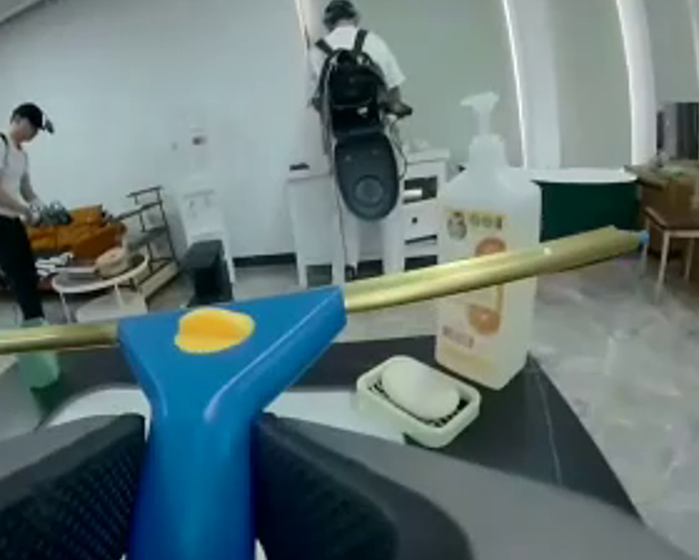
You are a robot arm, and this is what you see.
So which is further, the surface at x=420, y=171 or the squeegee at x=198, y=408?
surface at x=420, y=171
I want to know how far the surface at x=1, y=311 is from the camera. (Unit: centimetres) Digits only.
243.0
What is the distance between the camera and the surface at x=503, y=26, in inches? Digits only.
107.1
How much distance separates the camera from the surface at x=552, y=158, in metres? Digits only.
3.062
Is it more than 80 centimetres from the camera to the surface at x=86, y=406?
No
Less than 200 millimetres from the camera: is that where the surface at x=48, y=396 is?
No
